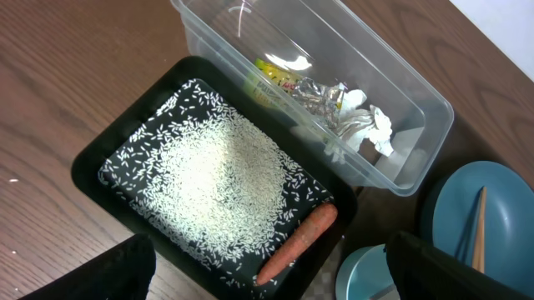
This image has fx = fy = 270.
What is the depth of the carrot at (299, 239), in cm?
31.4
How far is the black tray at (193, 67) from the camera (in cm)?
30.2
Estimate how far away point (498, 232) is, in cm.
41.3
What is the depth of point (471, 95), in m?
0.456
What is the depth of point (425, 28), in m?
0.454
